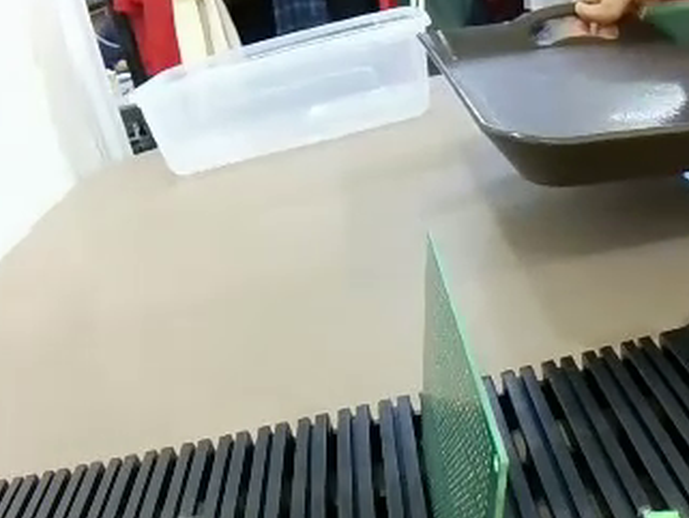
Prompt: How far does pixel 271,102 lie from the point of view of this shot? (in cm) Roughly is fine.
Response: roughly 78 cm

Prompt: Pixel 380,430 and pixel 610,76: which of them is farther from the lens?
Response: pixel 610,76

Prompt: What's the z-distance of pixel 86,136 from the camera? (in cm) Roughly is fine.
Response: roughly 211 cm

